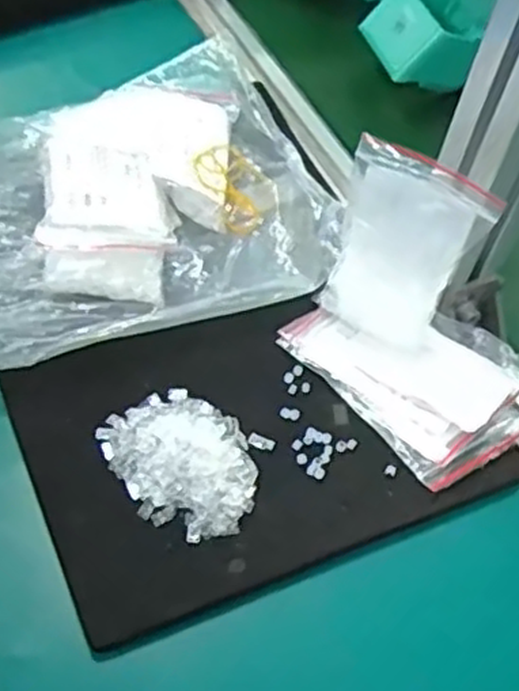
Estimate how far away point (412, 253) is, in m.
0.415
